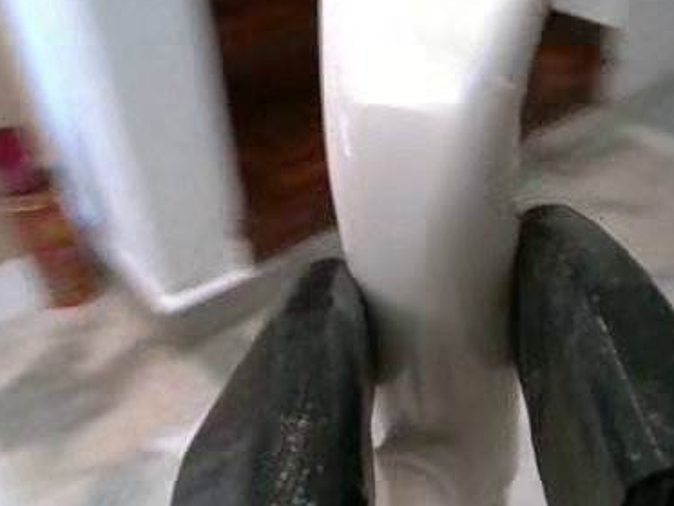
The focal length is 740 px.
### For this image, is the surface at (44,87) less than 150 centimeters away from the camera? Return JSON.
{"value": true}

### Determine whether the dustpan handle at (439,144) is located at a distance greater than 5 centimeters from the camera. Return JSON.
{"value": true}

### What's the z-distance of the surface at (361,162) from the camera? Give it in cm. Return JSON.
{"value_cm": 7.7}

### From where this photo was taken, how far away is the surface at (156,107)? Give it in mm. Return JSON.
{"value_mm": 963}

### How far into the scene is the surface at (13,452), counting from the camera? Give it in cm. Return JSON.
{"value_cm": 103.4}

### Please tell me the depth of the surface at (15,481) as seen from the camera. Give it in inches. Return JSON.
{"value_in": 39.0}

